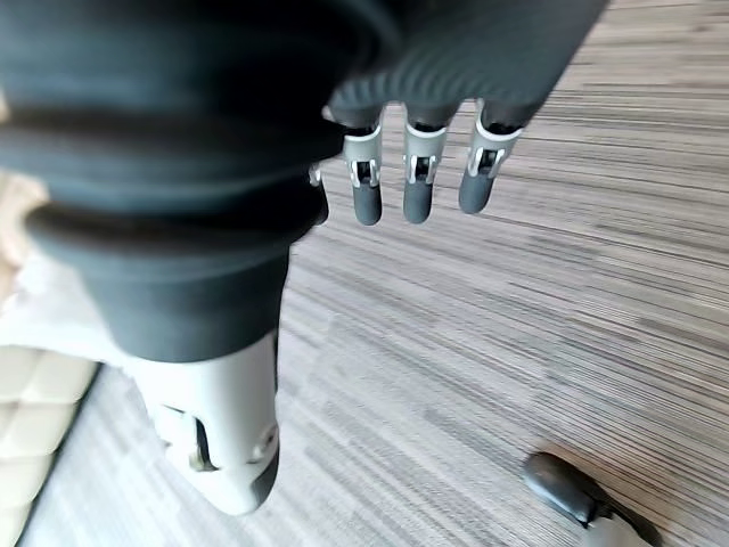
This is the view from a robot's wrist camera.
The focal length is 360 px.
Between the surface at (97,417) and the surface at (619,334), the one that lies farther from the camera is the surface at (97,417).
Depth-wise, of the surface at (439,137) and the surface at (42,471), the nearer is the surface at (439,137).
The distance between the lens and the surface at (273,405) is 2.9 in.
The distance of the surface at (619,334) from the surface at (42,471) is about 68.0 in.
